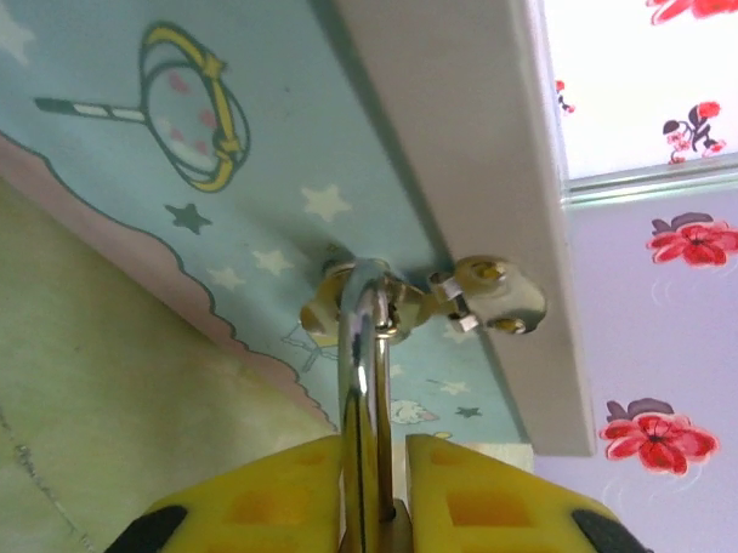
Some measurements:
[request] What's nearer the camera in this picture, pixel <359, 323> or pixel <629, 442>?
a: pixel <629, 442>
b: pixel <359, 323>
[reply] b
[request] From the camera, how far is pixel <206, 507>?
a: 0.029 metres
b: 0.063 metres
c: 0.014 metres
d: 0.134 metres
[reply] b
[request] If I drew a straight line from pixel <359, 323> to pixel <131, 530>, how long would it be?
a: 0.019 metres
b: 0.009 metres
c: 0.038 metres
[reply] c
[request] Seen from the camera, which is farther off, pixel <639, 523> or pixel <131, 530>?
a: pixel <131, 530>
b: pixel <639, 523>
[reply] b
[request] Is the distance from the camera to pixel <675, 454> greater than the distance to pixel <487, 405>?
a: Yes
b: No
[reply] a
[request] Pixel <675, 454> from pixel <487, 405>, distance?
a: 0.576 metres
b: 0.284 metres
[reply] a
